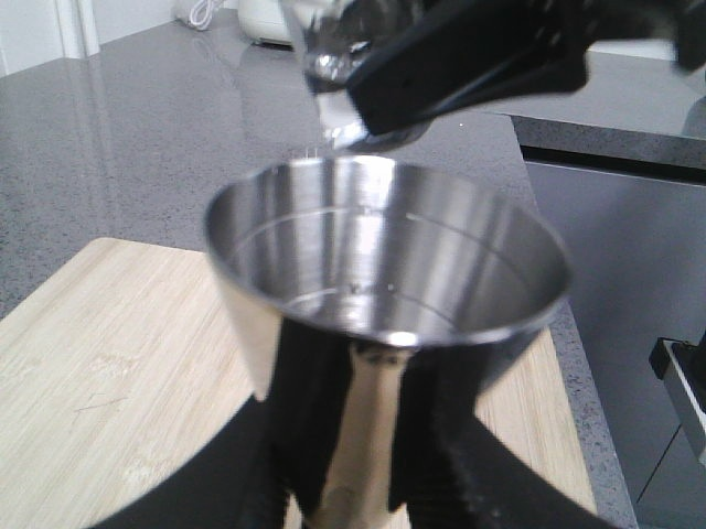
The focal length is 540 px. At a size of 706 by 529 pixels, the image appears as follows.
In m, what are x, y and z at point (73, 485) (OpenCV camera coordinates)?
(-0.102, 0.088, 0.199)

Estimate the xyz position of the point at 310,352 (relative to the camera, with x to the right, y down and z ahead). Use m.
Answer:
(-0.005, 0.013, 0.065)

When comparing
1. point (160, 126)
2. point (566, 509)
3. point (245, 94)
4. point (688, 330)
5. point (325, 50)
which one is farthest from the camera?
point (688, 330)

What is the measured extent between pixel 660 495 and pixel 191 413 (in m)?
1.05

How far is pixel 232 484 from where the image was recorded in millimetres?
69

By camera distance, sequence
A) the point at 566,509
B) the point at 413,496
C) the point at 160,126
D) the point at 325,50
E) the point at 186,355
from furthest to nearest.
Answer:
the point at 160,126
the point at 186,355
the point at 325,50
the point at 413,496
the point at 566,509

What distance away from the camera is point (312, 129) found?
61.1cm

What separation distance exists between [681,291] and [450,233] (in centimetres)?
83.6

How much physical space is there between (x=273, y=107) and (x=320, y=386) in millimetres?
636

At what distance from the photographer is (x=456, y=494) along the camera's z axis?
0.08 metres

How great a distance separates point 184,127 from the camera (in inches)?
22.83

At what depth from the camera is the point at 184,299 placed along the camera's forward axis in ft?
0.97

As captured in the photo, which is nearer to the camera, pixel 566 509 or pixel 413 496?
pixel 566 509

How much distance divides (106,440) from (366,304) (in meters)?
0.15

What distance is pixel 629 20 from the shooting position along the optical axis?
6.00 inches

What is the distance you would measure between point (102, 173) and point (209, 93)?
10.54 inches

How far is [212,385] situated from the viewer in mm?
245

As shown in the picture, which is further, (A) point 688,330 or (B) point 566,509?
(A) point 688,330

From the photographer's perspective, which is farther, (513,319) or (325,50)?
(325,50)

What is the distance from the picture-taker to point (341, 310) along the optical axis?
0.13m

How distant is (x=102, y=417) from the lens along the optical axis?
226 mm

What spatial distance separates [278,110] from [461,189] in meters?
0.58

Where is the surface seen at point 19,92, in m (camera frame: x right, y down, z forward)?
(-0.384, -0.173, 0.631)
